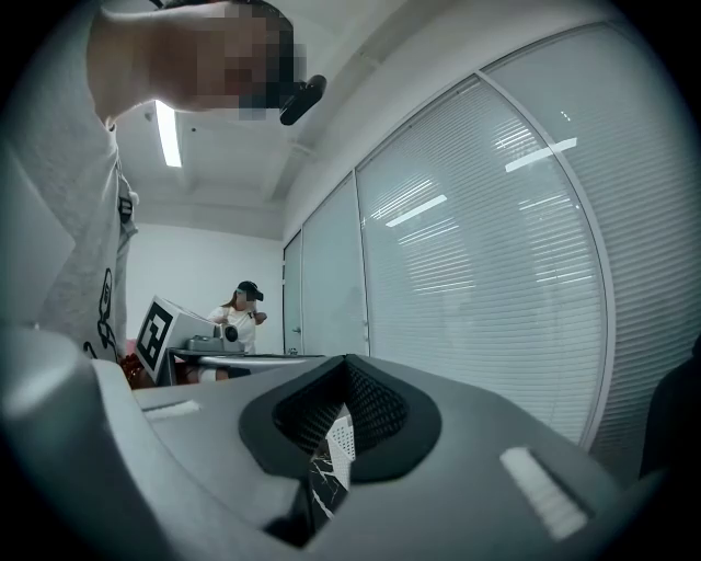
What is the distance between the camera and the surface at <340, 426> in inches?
17.1 in
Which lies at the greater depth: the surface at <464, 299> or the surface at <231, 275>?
the surface at <231, 275>
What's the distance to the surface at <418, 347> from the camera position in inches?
30.0 in
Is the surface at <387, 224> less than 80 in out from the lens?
yes
